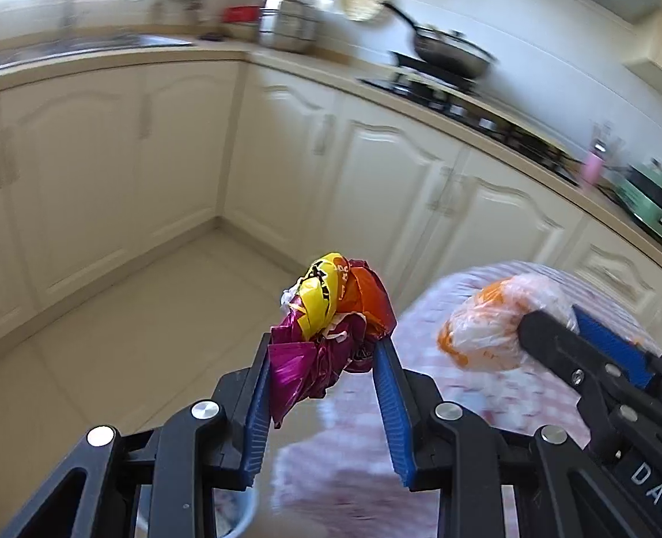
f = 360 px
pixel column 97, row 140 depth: 74.5 cm.
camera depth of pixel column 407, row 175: 101.1 cm.
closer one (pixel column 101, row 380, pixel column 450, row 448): Pixel column 450, row 448.
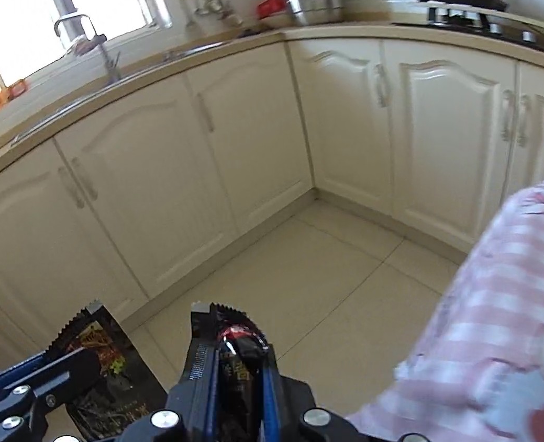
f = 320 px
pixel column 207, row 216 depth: 112.8 cm.
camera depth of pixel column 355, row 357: 84.4 cm.
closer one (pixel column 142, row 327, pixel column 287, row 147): Pixel column 142, row 327.
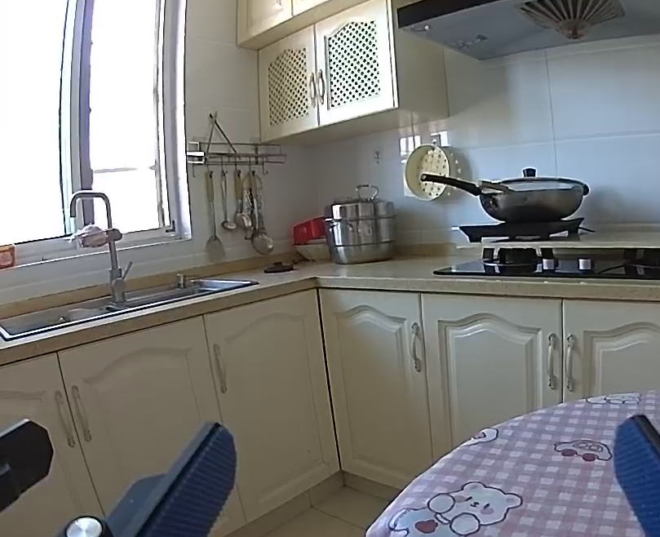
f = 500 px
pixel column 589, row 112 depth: 144.8 cm.
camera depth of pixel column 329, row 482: 166.4 cm.
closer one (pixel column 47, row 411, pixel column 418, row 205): Pixel column 47, row 411.
